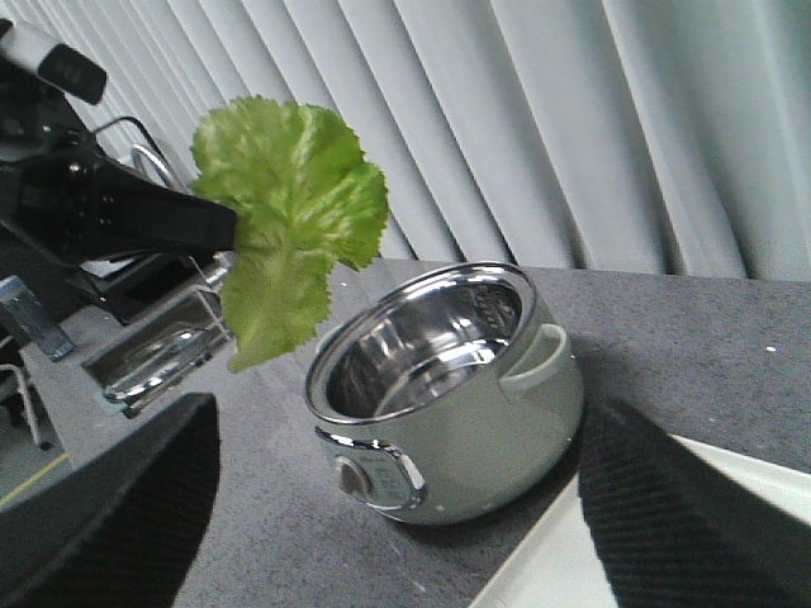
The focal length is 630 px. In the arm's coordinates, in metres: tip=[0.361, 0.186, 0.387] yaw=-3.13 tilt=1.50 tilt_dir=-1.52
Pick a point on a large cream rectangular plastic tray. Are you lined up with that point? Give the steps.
Large cream rectangular plastic tray: pixel (553, 570)
Where the gripper would land if lowered straight down: below the picture
Gap right in the picture ≈ -0.042 m
Gap up in the picture ≈ 0.231 m
Picture right, in the arm's axes = (cos(yaw), sin(yaw)) = (cos(-3.13), sin(-3.13)) = (-1.000, -0.012)
Picture up, in the arm's axes = (-sin(yaw), cos(yaw)) = (0.012, -1.000)
Move = gap right * picture right + gap up * picture up = -0.042 * (-1.000, -0.012) + 0.231 * (0.012, -1.000) = (0.045, -0.230) m
Target = tip + move = (0.361, 0.186) + (0.045, -0.230) = (0.406, -0.044) m
Distance to move = sqrt(0.045^2 + (-0.230)^2) = 0.234 m
Lined up (within 0.02 m)? 0.234 >= 0.02, so no
